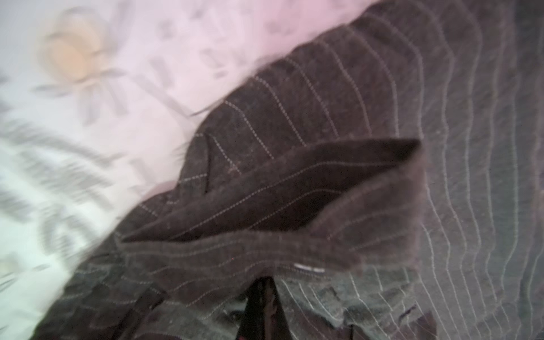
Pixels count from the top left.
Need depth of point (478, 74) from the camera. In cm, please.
8.0 cm
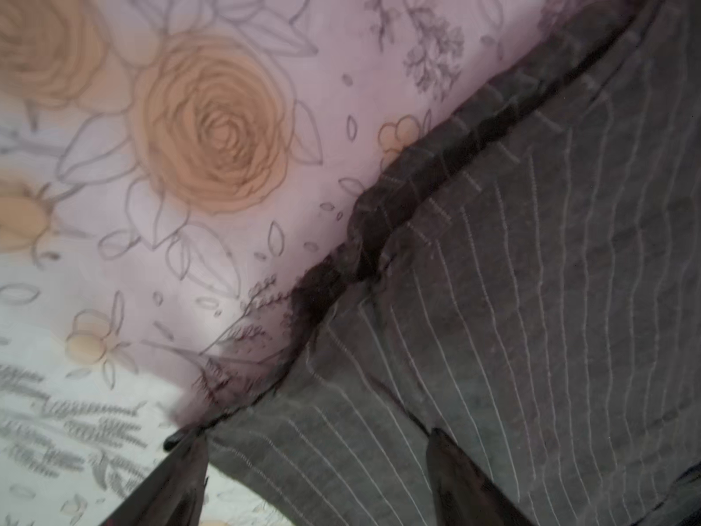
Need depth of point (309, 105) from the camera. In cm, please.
7.9 cm
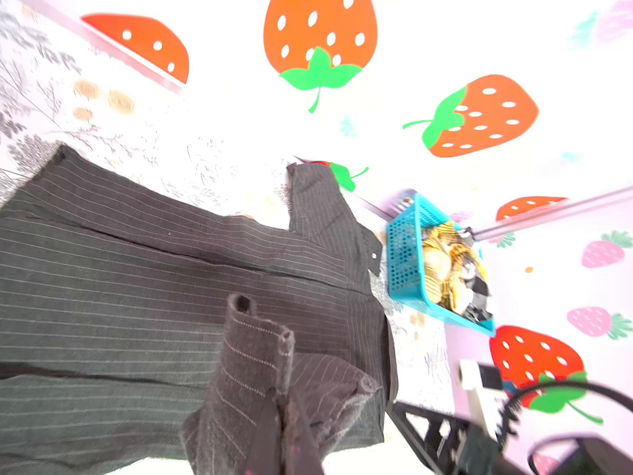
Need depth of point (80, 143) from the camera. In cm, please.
30.7 cm
